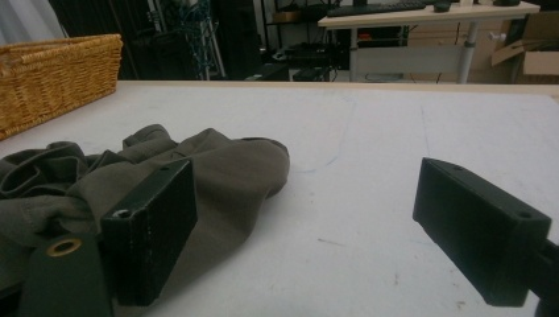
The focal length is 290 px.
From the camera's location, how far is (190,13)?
83.40 inches

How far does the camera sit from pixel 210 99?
0.406 metres

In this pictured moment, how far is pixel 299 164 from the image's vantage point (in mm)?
241

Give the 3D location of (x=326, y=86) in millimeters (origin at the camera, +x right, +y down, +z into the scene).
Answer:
(70, -106, 424)

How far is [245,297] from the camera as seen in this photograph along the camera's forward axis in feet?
0.473

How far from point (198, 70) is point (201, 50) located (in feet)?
0.497

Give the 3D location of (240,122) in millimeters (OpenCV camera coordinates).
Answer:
(-44, -41, 328)

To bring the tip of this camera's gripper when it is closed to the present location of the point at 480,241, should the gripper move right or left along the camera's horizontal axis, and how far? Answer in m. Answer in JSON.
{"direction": "right", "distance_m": 0.042}

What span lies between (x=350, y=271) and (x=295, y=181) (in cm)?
8.6

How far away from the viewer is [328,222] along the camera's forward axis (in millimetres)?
182

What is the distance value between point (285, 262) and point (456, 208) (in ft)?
0.337

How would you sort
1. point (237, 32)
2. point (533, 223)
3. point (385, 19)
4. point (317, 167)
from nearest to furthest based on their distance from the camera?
point (533, 223)
point (317, 167)
point (385, 19)
point (237, 32)

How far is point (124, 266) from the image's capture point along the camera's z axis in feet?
0.209

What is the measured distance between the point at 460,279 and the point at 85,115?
472 millimetres

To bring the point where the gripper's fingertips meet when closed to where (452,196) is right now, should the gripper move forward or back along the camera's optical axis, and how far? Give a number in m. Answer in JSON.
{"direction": "back", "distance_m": 0.031}

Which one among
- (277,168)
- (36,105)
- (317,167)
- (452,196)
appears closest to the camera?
(452,196)

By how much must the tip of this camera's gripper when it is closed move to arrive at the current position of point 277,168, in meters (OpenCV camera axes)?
(-0.010, 0.000, 0.075)

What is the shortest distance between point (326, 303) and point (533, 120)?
267 millimetres

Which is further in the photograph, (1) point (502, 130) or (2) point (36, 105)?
(2) point (36, 105)

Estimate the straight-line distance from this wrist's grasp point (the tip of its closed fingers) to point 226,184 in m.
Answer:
0.066

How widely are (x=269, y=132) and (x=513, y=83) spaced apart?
2100 mm

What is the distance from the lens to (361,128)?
285mm

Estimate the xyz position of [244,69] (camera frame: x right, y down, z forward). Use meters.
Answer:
(-0.293, -0.750, 2.430)

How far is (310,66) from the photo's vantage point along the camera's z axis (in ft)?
9.245

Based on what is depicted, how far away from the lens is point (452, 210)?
0.081 m

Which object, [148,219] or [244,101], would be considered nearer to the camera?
[148,219]
